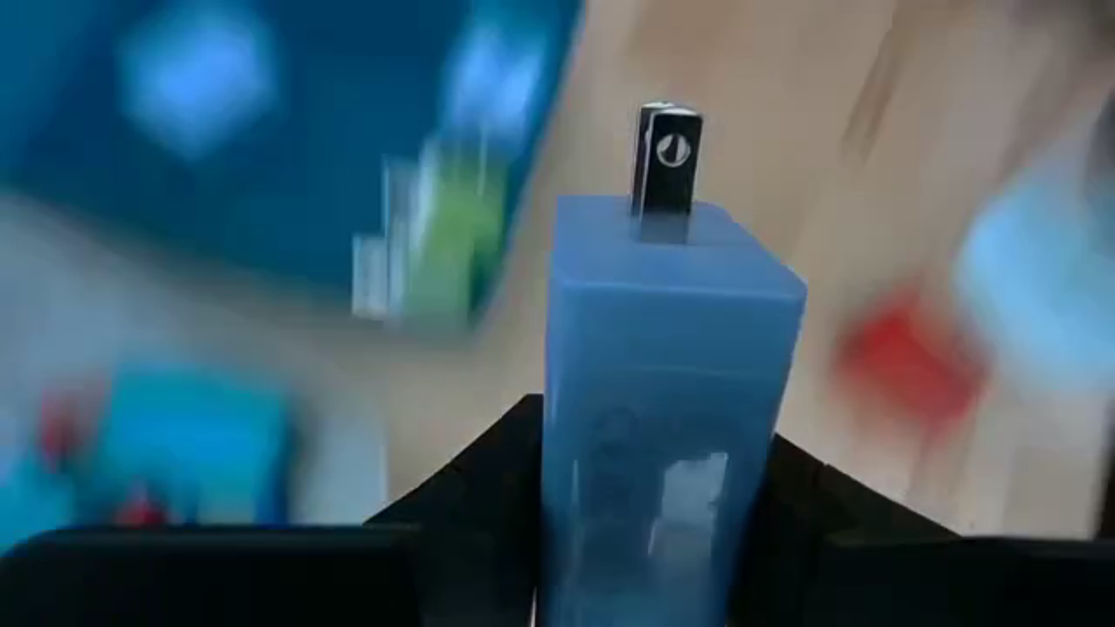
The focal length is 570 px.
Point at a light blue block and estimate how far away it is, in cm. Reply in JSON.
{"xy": [671, 384], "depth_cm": 6.4}
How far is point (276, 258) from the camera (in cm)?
26.2
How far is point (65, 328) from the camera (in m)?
0.239
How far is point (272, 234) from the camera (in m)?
0.265
